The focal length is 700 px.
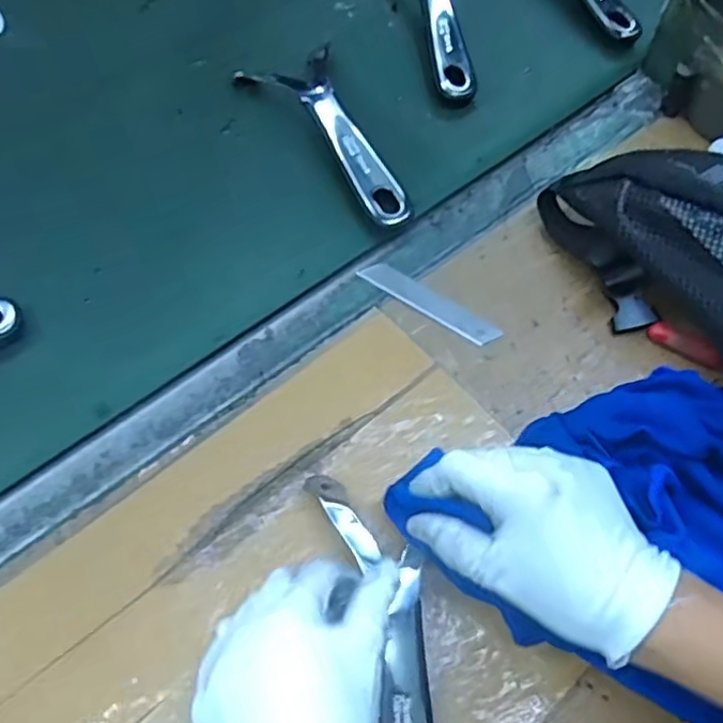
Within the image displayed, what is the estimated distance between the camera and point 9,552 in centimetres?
39.2

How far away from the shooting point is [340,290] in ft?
1.581

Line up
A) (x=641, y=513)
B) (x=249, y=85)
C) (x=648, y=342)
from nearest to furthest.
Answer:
1. (x=641, y=513)
2. (x=648, y=342)
3. (x=249, y=85)

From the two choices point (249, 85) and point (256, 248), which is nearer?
point (256, 248)

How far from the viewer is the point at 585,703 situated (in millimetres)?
371

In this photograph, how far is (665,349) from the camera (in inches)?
18.51

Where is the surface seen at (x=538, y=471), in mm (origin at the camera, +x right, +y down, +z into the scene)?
(85, 52, 334)

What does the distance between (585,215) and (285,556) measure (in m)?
0.300

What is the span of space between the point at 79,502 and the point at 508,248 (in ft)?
1.085

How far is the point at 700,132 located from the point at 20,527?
0.578m

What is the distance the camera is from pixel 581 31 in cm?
61.7

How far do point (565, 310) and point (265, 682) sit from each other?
1.017 ft

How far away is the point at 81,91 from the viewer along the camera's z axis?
1.851 feet

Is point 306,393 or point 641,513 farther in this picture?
point 306,393

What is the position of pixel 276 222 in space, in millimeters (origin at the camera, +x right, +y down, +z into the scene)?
(-63, -103, 518)

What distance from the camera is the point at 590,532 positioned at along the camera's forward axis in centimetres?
32.6

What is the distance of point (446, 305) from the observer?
481mm

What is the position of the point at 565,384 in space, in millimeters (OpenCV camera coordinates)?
(134, 15, 459)

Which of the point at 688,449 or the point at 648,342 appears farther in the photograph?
the point at 648,342

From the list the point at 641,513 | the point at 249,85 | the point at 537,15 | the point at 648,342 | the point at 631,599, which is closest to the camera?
the point at 631,599

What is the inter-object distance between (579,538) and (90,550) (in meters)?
0.418

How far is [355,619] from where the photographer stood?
1.106 ft

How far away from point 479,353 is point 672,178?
6.58 inches
